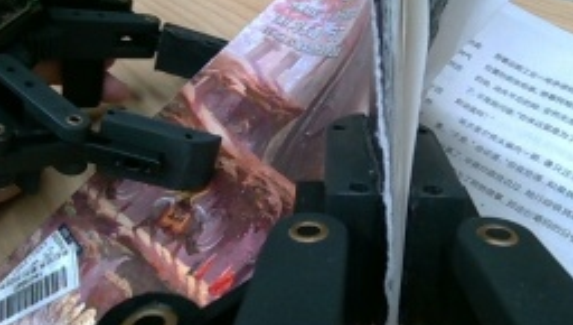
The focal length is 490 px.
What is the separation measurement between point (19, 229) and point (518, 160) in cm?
22.6

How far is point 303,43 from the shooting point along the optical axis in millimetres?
209

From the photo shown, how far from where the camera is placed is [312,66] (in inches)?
7.98

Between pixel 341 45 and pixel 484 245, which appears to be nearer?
pixel 484 245

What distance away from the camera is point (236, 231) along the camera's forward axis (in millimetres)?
186

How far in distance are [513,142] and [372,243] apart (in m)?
0.129

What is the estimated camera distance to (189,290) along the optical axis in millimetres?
181

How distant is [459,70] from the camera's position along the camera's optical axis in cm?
21.4

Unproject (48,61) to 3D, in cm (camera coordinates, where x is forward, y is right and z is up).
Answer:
(22.7, -10.6, 4.5)

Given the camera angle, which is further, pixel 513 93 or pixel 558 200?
pixel 513 93

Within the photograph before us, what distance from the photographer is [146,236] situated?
198mm

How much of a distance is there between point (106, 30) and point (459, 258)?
0.200 metres

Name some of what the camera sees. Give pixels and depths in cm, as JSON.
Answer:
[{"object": "magazine", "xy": [231, 151], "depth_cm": 19.9}]

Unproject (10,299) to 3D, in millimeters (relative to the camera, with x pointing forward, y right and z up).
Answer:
(204, -107, -53)

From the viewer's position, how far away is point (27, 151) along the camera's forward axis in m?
0.170

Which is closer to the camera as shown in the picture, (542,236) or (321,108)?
(542,236)

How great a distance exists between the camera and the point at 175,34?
9.37 inches
